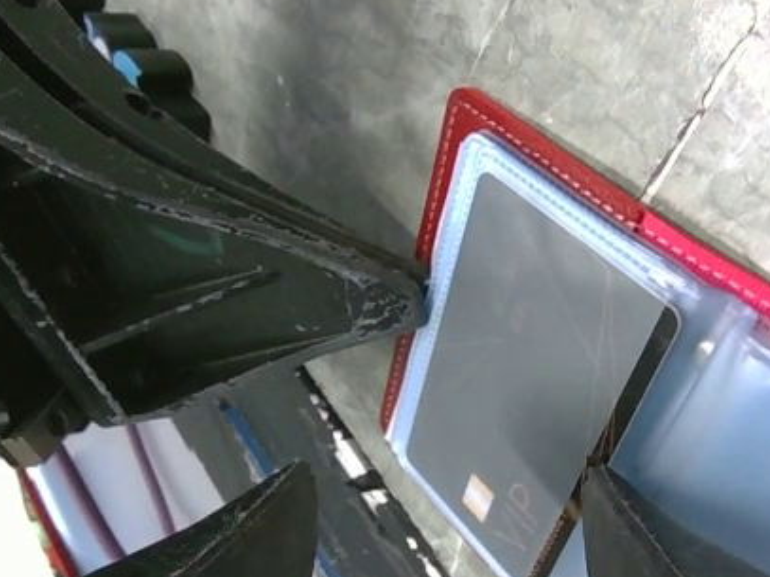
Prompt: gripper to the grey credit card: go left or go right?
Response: right

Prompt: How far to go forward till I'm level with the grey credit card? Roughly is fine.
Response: about 0.02 m

